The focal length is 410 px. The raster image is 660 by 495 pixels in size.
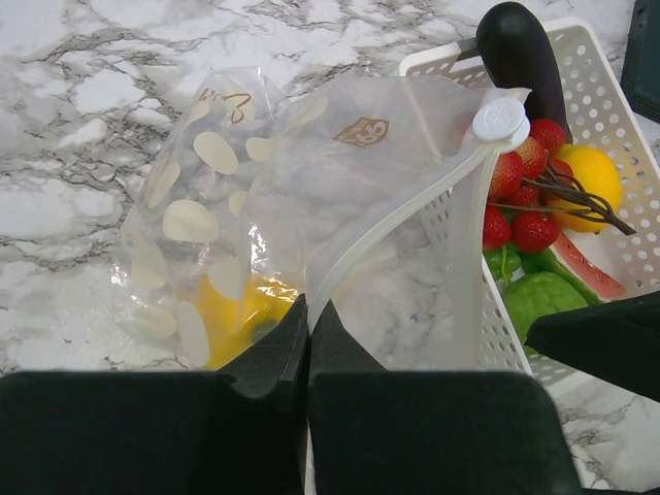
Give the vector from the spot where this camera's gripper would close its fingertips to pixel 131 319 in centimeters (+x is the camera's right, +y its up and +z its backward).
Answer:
(-16.0, -3.6, -18.2)

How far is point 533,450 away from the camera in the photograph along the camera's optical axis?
2.9 centimetres

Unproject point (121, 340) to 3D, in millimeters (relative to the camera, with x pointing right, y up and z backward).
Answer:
(-173, -72, -328)

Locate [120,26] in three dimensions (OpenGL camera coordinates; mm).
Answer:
(-199, 211, -373)

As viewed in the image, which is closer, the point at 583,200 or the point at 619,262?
the point at 583,200

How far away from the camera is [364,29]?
0.425 m

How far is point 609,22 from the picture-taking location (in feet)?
1.638

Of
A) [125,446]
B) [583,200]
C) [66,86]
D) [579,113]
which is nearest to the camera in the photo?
[125,446]

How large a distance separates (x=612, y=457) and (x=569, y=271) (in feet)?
0.642

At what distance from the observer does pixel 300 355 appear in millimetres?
89

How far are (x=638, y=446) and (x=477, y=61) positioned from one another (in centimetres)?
41.4

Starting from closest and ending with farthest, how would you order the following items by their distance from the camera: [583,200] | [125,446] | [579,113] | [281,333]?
1. [125,446]
2. [281,333]
3. [583,200]
4. [579,113]

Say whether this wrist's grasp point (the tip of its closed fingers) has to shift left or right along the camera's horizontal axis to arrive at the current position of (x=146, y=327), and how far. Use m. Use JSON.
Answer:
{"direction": "left", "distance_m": 0.147}

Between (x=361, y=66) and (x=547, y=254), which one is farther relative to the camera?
(x=361, y=66)

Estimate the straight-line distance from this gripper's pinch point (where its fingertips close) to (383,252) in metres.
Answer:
0.244

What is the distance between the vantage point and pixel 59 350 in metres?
0.317

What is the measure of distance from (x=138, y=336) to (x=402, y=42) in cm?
39.0

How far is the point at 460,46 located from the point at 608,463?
1.384 ft

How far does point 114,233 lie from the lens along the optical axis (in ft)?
1.119

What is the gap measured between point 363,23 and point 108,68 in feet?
0.841

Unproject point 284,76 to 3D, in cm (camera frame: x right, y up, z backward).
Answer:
(-4.9, 17.3, -39.7)

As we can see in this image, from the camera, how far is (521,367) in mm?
313

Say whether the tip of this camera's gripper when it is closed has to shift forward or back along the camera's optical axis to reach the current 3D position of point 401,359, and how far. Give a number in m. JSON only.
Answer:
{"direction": "forward", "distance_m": 0.222}

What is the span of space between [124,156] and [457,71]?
1.022ft

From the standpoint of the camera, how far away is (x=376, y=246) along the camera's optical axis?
386 mm

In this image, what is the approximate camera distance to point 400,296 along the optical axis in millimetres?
382

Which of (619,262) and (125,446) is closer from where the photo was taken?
(125,446)
